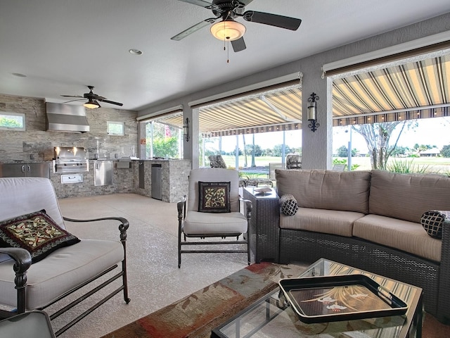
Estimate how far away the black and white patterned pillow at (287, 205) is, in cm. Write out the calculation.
Opposite edges: (289, 194), (289, 216)
Physical size ≈ 23.3 cm
Size in the image = 216 − 194 = 22 px
Focal length ≈ 250 px
Depth = focal length × physical size ÷ size in the image = 250 × 23.3 ÷ 22 = 264.8 cm
